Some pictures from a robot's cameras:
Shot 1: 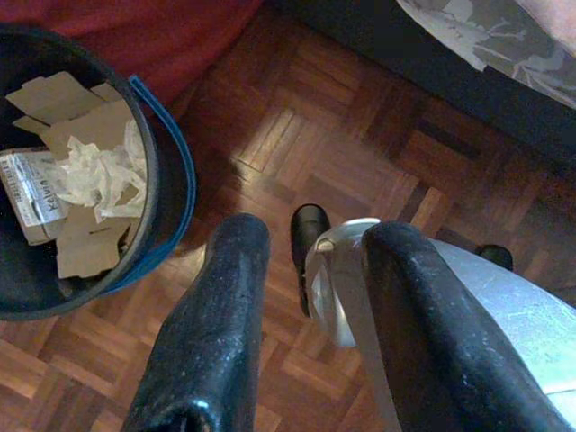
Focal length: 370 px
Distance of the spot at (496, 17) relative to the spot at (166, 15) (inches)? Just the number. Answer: 15.8
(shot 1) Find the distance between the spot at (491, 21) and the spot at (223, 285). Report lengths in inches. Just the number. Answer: 18.4
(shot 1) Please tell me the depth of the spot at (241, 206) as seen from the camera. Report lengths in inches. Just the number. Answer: 25.5
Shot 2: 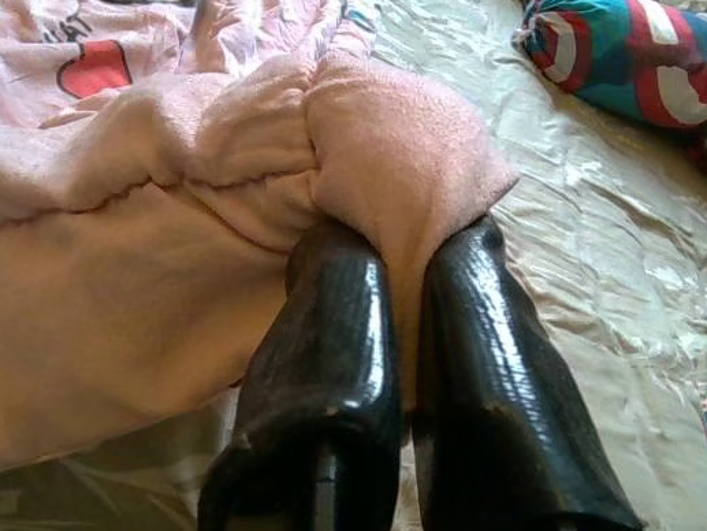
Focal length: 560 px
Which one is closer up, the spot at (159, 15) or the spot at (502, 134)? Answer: spot at (159, 15)
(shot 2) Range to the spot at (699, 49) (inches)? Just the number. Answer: 40.3
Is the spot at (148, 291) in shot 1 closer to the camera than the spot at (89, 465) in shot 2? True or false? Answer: False
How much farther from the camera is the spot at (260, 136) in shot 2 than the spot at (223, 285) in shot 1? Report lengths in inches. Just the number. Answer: 1.1
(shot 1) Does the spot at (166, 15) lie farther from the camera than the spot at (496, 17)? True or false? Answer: True
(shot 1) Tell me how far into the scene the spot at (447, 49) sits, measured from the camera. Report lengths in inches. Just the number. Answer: 18.6
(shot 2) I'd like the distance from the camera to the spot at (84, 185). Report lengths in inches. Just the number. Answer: 4.6
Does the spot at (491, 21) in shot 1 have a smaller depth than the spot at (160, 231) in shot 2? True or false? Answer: False
